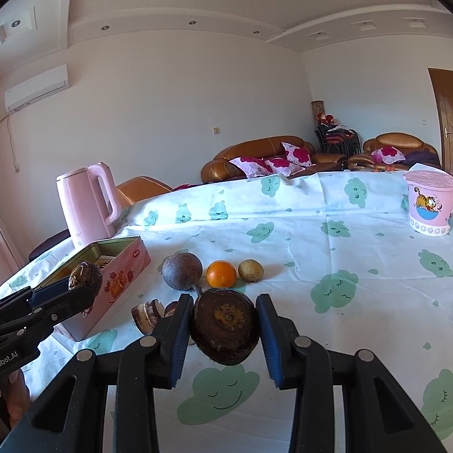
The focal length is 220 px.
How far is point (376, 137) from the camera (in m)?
2.627
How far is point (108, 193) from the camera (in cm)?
49.7
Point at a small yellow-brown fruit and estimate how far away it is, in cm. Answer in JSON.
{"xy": [250, 270], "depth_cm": 24.2}
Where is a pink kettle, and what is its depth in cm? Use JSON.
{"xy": [89, 219], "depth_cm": 50.0}
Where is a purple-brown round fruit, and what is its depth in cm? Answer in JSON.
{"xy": [181, 270], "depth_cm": 24.4}
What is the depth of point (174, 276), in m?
0.244
